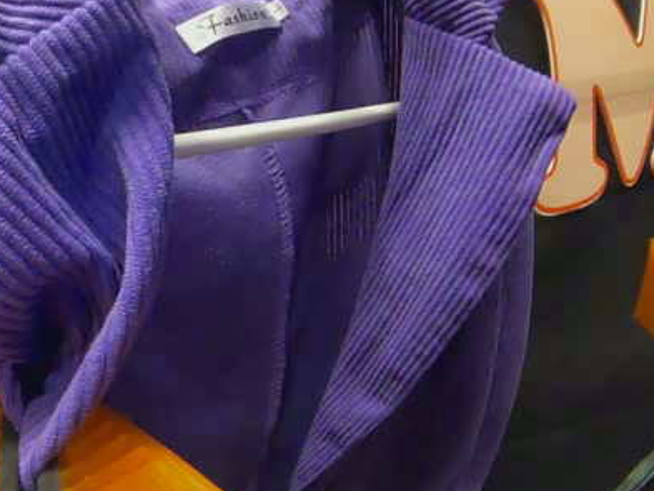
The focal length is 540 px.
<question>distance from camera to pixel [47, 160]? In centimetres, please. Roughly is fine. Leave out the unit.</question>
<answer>8</answer>
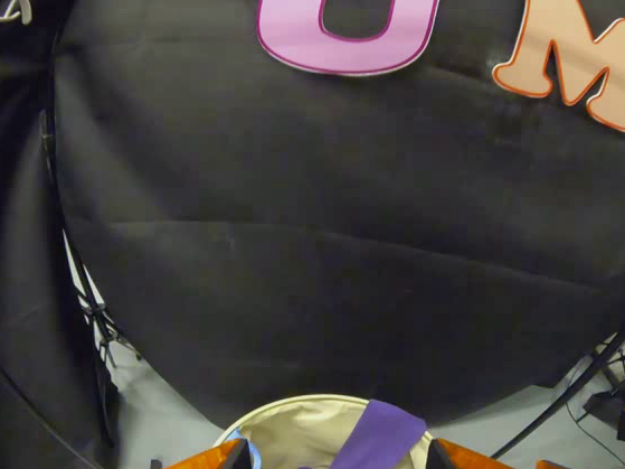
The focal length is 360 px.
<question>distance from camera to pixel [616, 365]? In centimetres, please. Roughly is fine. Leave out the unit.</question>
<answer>89</answer>
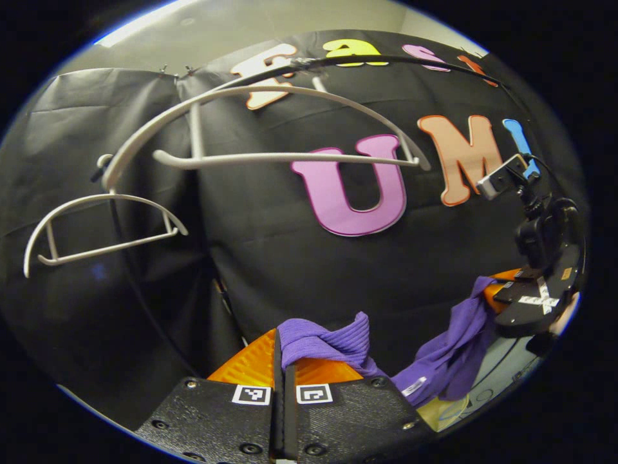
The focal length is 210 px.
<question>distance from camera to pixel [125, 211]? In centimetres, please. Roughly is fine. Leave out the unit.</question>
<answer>33</answer>
